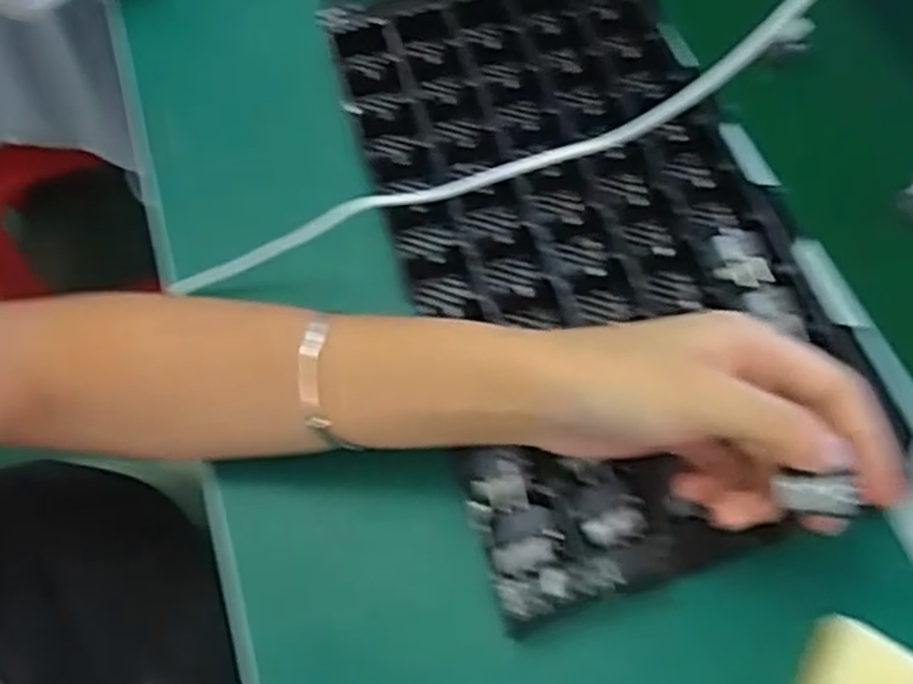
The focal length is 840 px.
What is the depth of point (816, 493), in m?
0.297
